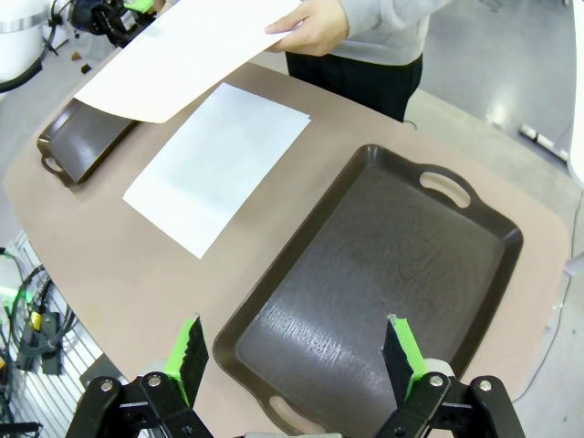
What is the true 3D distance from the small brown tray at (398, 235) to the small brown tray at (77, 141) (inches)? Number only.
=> 27.5
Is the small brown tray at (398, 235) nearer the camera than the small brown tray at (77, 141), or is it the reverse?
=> small brown tray at (398, 235)
